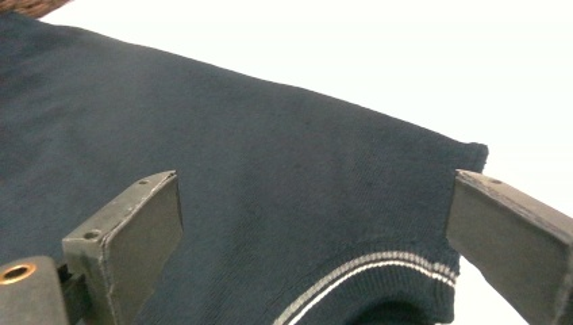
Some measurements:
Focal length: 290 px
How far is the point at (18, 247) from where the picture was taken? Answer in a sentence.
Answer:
The camera is 179 millimetres from the point at (18, 247).
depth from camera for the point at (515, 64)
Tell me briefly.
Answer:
Approximately 230 millimetres.
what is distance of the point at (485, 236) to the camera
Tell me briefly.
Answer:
Depth: 79 millimetres.
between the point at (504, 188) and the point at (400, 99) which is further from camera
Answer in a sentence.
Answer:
It's the point at (400, 99).
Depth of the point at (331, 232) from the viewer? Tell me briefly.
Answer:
Approximately 164 millimetres.
